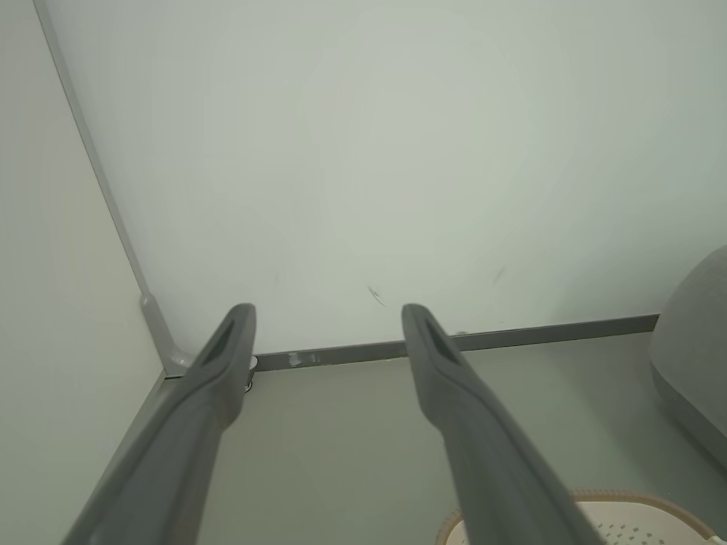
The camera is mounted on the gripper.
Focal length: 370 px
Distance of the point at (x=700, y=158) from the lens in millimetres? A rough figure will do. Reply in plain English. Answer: The camera sees the point at (x=700, y=158) at a depth of 704 millimetres.
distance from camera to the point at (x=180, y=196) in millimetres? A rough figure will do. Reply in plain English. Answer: The z-distance from the camera to the point at (x=180, y=196) is 642 millimetres.
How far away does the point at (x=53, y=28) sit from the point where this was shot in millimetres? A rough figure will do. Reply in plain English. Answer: The distance between the camera and the point at (x=53, y=28) comes out to 498 millimetres.
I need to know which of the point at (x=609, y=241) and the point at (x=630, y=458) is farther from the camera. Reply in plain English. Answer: Between the point at (x=630, y=458) and the point at (x=609, y=241), the one that lies farther from the camera is the point at (x=609, y=241).
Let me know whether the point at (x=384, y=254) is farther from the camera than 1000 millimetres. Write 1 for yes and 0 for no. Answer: 0
